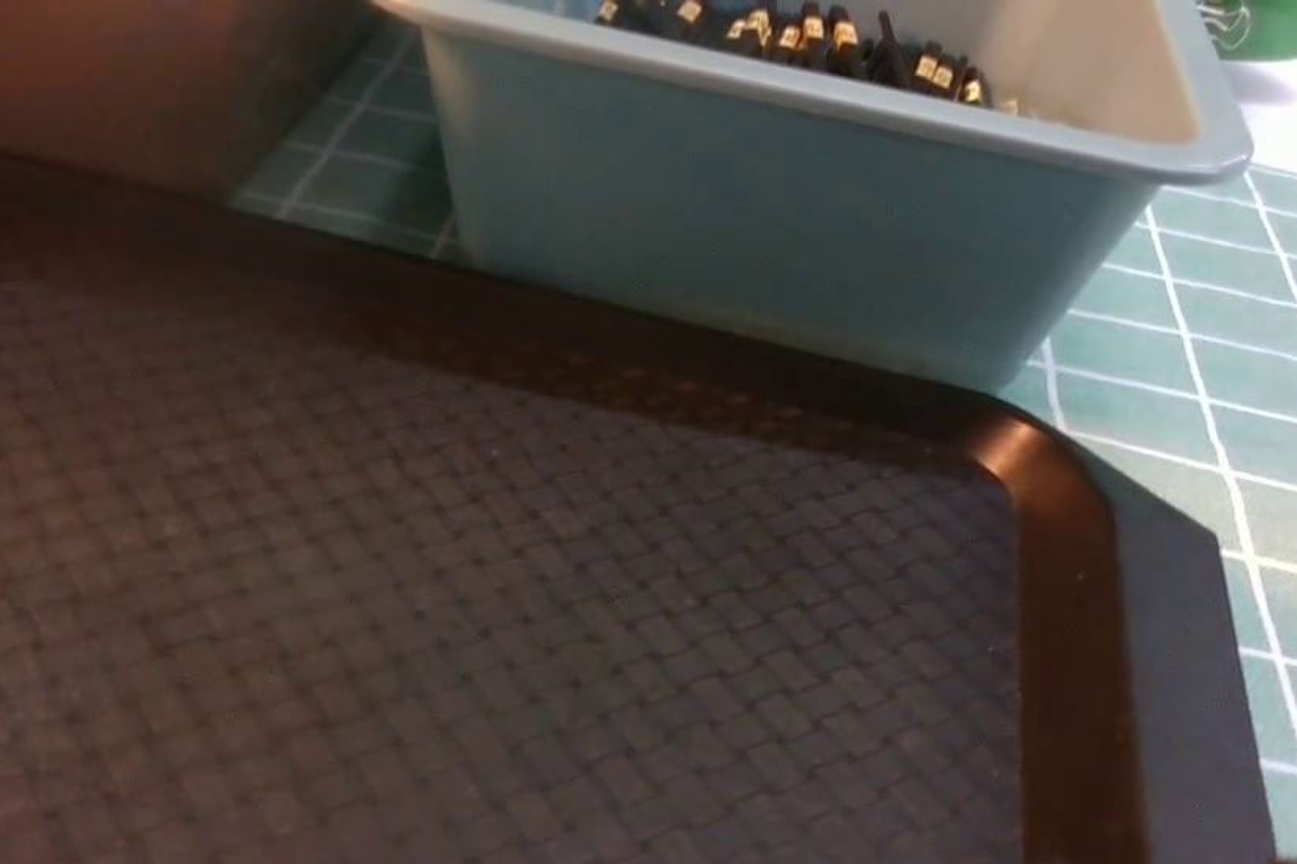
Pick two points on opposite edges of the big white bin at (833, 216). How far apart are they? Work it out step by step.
Actual size ≈ 18.9 cm
Opposite edges: (452, 193), (1153, 193)
Size in pixels = 1153 - 452 = 701 px
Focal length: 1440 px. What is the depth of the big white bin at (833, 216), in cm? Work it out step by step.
Distance from the camera = focal length * actual size / size in pixels = 1440 * 18.9 / 701 = 38.8 cm
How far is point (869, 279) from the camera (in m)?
0.404
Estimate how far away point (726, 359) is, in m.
0.410
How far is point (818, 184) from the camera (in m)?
0.380
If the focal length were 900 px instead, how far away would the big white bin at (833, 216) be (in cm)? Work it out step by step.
Distance from the camera = focal length * actual size / size in pixels = 900 * 18.9 / 701 = 24.3 cm
